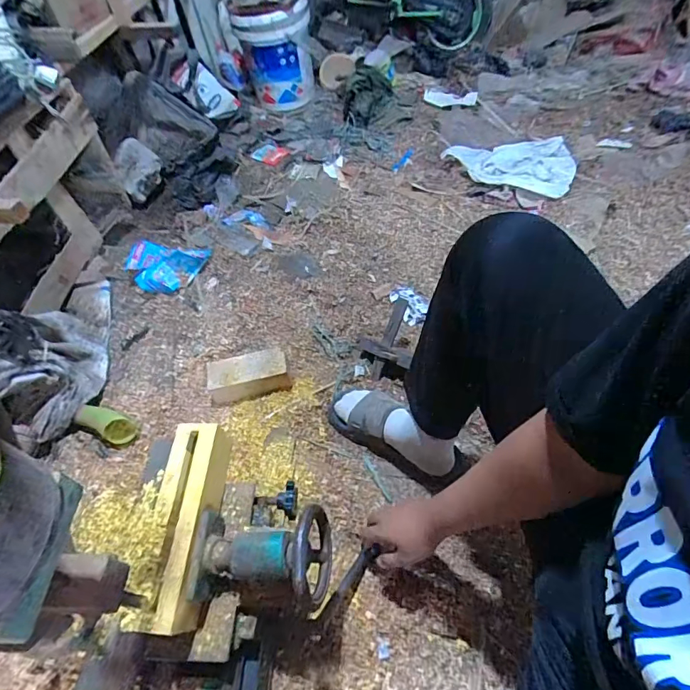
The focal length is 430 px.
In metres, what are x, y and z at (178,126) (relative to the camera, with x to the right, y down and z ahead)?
(-0.618, -0.811, 1.605)

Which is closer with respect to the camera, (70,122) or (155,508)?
(155,508)

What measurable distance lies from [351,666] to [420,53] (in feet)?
7.403

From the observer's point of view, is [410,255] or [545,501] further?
[410,255]

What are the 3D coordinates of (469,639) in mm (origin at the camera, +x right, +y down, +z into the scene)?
(194, 459, 674)

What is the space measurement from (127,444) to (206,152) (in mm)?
1176

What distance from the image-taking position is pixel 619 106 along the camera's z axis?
1.752m

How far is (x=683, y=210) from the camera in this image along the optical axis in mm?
1276

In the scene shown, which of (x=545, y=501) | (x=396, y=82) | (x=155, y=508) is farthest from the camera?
(x=396, y=82)

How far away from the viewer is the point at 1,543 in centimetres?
22.7

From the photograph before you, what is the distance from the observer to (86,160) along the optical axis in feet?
3.946

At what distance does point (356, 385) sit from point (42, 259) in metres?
0.859

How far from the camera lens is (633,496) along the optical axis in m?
0.248

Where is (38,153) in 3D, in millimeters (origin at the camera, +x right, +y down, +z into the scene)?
(-703, -440, 995)

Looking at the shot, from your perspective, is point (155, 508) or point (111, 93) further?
point (111, 93)

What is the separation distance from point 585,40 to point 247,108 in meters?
1.757

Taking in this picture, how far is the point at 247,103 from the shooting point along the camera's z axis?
5.850 feet

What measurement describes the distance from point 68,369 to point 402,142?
1371 millimetres

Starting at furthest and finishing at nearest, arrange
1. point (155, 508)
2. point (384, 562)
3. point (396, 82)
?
point (396, 82) > point (384, 562) > point (155, 508)

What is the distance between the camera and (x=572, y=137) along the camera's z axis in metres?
1.588

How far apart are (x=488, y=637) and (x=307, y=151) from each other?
5.080ft

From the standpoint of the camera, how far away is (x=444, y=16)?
2.084m

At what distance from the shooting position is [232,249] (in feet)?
4.406
